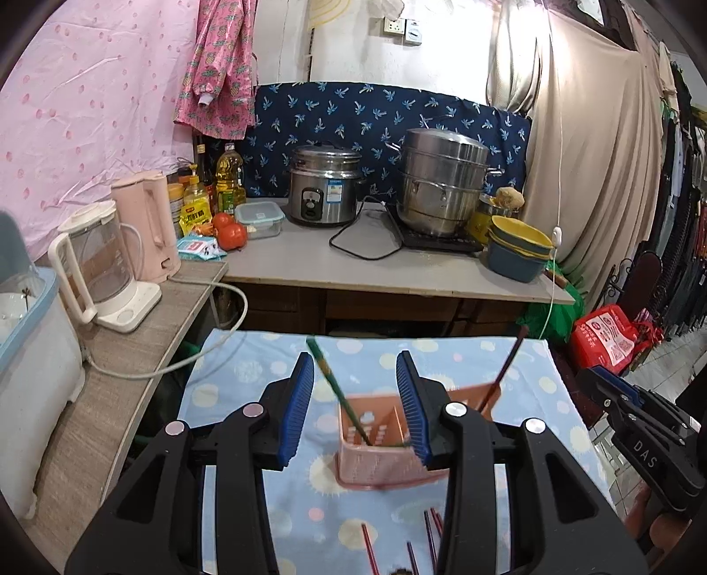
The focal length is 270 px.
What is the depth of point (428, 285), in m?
0.671
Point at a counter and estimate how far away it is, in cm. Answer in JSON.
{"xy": [376, 270], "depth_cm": 70.4}
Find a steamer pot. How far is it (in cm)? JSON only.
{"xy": [442, 181], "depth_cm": 71.9}
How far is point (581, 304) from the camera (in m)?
0.910
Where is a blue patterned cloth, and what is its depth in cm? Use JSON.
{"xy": [247, 376], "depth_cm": 42.8}
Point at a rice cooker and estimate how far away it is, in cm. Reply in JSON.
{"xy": [324, 185], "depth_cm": 80.6}
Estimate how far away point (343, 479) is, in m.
0.281
